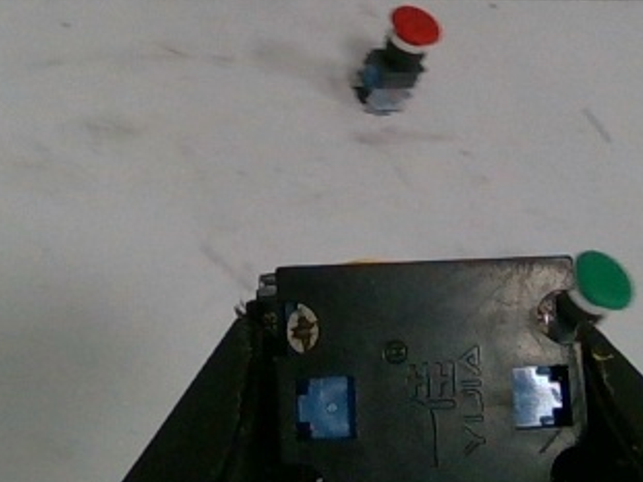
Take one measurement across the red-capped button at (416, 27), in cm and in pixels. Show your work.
Actual span ≈ 3.5 cm
Opposite edges: (391, 15), (438, 38)
Span in pixels = √((438 − 391)² + (38 − 15)²) = 52 px
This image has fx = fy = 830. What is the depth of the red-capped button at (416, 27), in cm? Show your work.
Distance = focal length × actual span ÷ span in pixels = 830 × 3.5 ÷ 52 = 55.9 cm
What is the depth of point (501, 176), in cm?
60.1
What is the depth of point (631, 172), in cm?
66.0
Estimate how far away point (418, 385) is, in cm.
8.6
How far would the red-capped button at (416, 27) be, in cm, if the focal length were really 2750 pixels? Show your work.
Distance = focal length × actual span ÷ span in pixels = 2750 × 3.5 ÷ 52 = 185.1 cm
